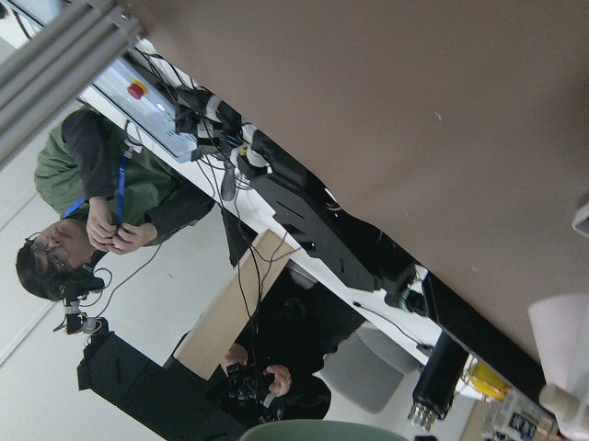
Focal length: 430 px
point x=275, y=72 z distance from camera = 42 cm
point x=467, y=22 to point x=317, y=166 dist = 27 cm
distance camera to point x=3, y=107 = 42 cm
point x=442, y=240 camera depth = 50 cm
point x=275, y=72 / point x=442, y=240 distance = 27 cm
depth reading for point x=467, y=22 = 27 cm
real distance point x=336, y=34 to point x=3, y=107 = 33 cm
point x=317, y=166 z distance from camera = 53 cm
